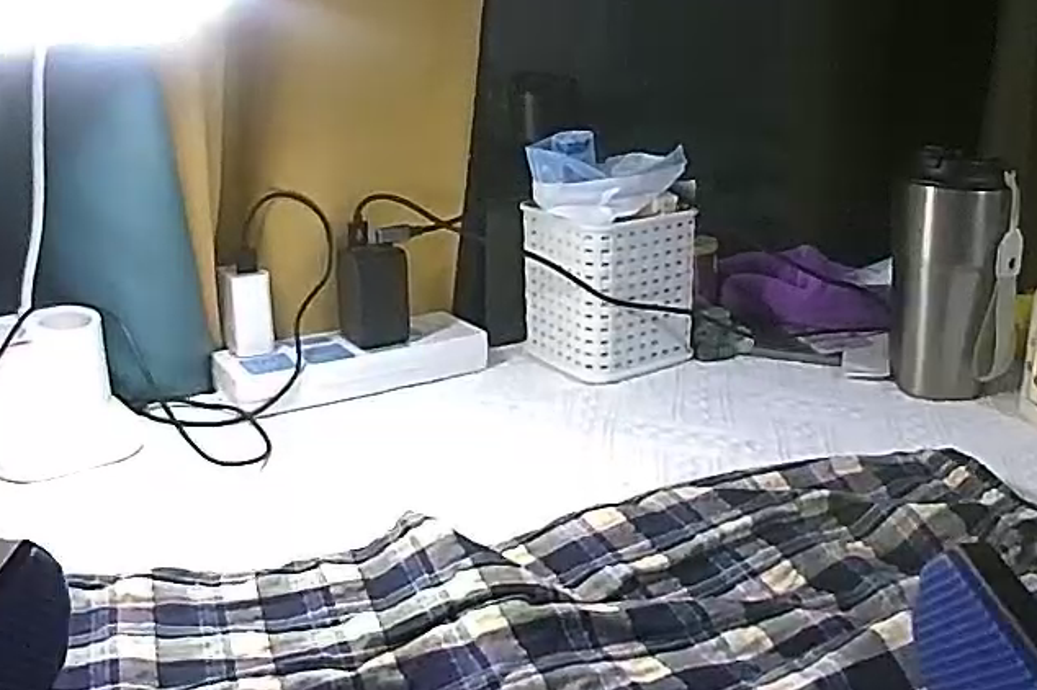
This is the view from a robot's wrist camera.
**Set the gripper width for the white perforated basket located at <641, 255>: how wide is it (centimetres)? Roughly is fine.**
Around 12 centimetres

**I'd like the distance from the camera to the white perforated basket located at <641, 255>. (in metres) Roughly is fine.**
Around 0.69 metres

